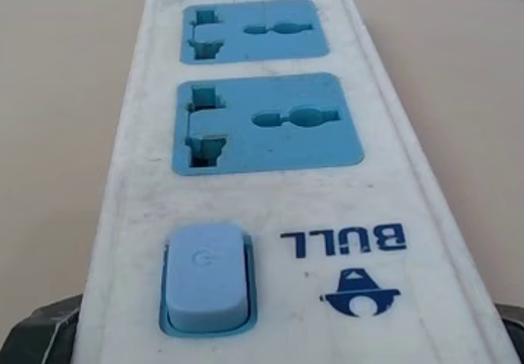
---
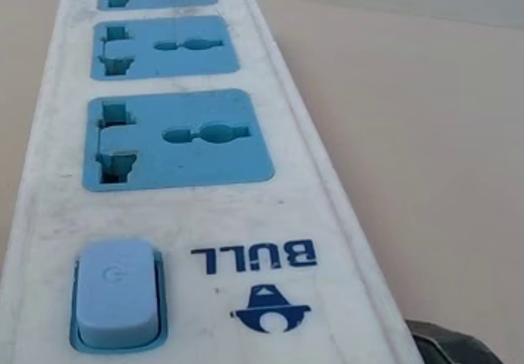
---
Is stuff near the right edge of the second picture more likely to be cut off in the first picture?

Yes.

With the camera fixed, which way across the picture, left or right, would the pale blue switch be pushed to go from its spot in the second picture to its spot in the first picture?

Right.

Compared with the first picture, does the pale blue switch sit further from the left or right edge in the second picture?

Right.

